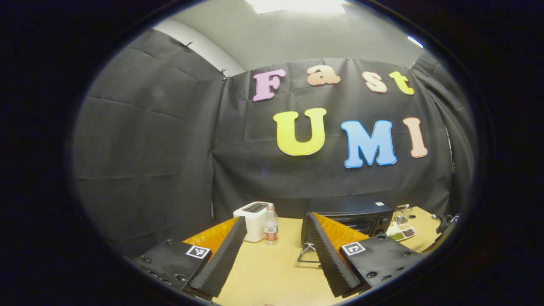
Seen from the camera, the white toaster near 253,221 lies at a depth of 51.3 centimetres.
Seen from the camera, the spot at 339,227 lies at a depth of 10.0 centimetres.
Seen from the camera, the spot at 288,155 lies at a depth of 84.5 centimetres.
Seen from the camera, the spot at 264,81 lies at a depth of 102.9 centimetres.
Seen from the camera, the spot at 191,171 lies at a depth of 79.4 centimetres.
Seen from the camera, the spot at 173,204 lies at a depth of 61.1 centimetres.
